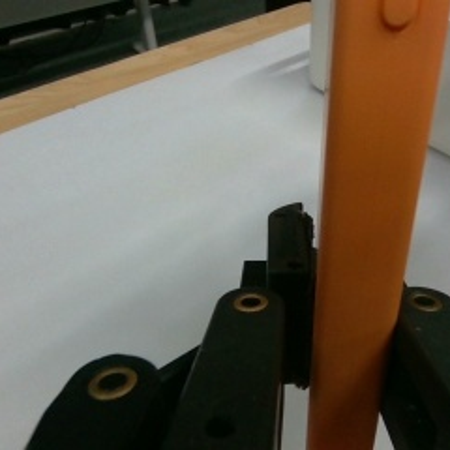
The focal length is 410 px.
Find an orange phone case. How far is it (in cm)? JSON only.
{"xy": [390, 32], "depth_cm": 5.0}
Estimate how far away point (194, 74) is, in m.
0.396
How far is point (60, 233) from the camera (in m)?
0.252
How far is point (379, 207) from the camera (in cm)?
6.0
